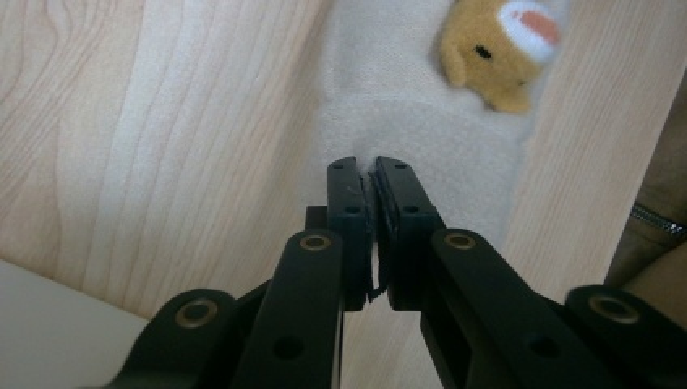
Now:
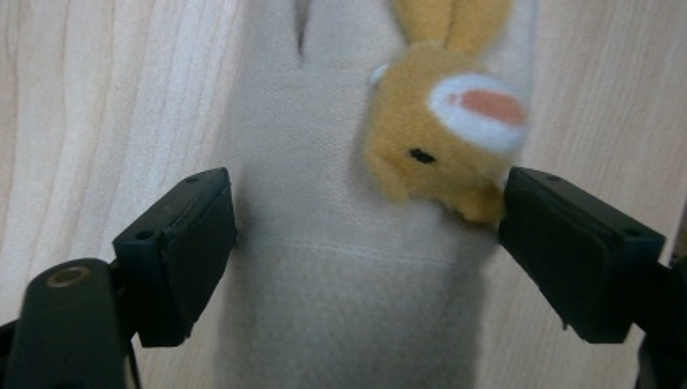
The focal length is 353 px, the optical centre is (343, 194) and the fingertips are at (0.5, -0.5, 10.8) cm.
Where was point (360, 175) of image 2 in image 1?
[436, 60]
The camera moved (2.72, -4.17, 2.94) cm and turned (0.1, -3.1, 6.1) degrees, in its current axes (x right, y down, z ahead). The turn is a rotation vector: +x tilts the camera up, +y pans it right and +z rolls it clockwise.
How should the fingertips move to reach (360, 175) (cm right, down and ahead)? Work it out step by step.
In image 1: (436, 60)
Lens distortion: small
Without the rotation = (436, 60) rotated by (-0.1, 3.1, -6.1) degrees = (442, 48)
Parallax in y = 48 − 175 = -127 px
Pixels from centre = 48 − 194 = -146 px
Depth = (focal length × move down − pixels from centre × move ahead) ÷ parallax = (353 × (-4.17) − (-146) × 2.94) ÷ (-127) = (-1472.01 − (-429.24)) ÷ (-127) = -1042.77 ÷ (-127) = 8.2 cm
Right of the camera = (x − centre x) × depth ÷ focal length = (360 − 343) × 8.2 ÷ 353 = 0.4 cm
Down from the camera = (y − centre y) × depth ÷ focal length = (175 − 194) × 8.2 ÷ 353 = -0.4 cm
From the fingertips = (right, down, depth) − fingertips = (0.4, -0.4, 8.2) − (0.5, -0.5, 10.8) = (-0.1, 0.1, -2.6) cm
Between the fingers? yes
